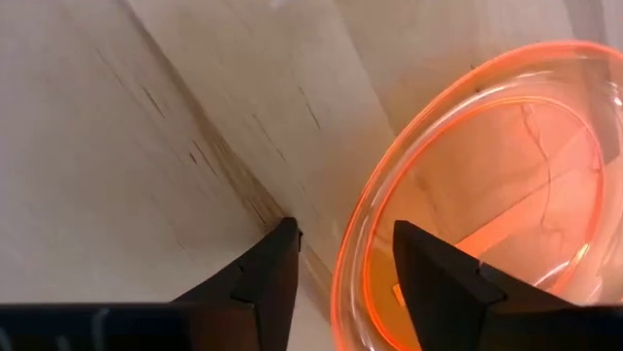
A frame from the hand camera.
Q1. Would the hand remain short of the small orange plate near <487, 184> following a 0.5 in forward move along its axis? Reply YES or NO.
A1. YES

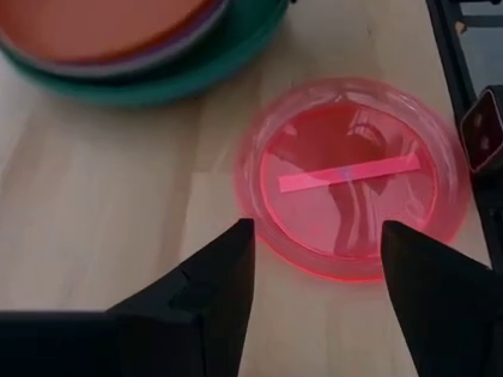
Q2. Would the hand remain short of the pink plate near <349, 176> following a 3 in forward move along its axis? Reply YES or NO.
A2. YES

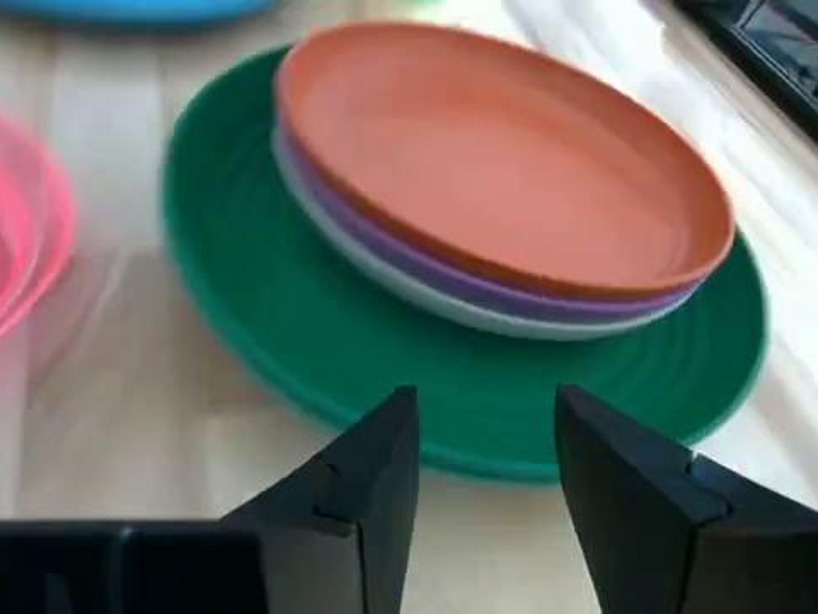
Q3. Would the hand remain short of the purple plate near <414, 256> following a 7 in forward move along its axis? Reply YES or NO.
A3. NO

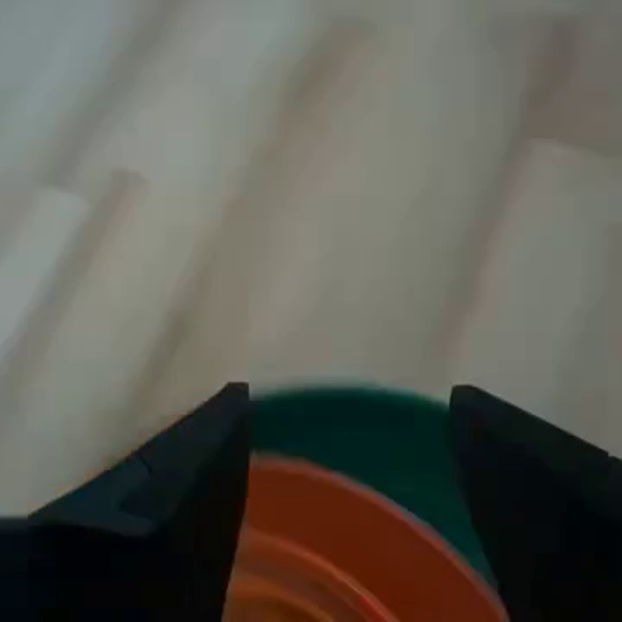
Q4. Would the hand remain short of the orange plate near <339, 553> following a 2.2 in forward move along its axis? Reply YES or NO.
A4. YES

